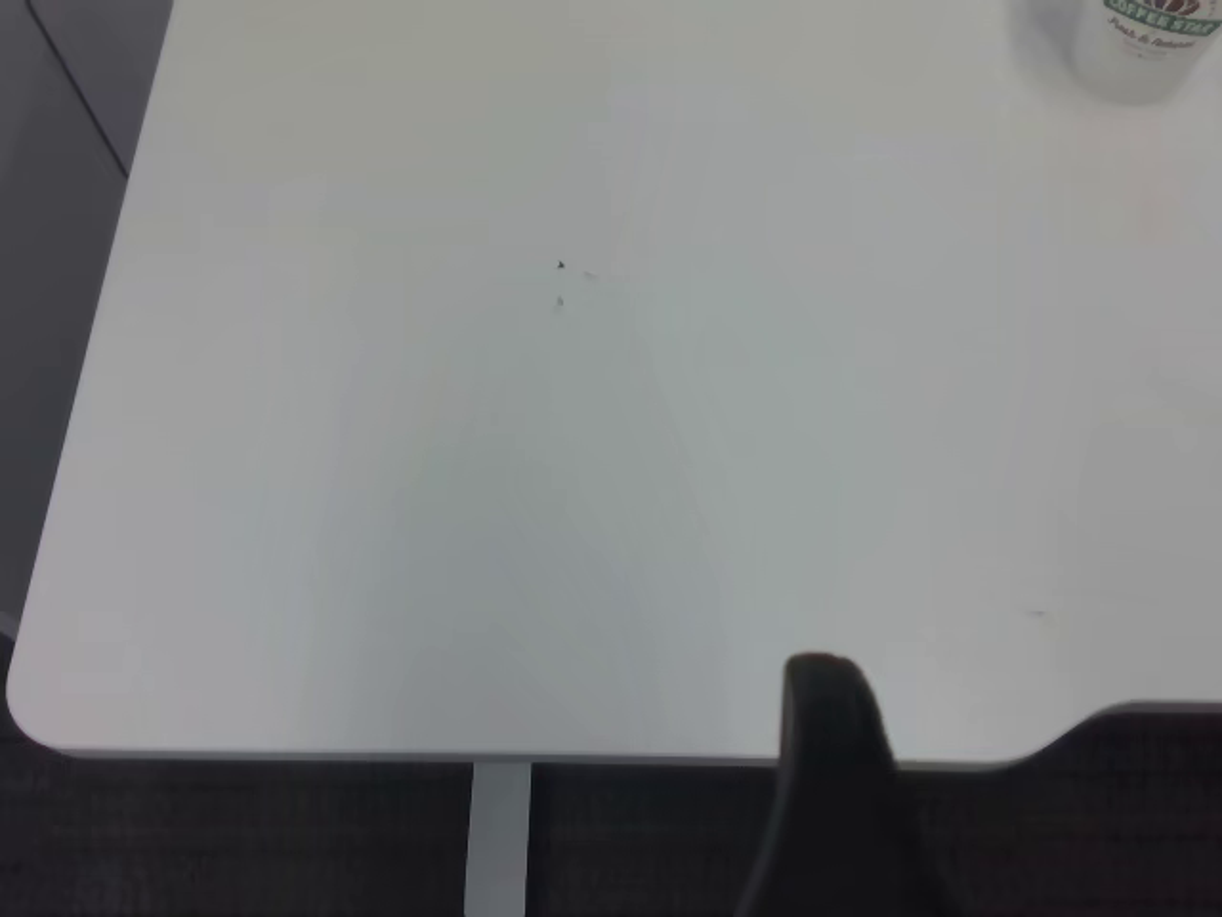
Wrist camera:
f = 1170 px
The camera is 46.9 cm above the tabletop.
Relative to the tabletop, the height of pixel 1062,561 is 0.0 cm.
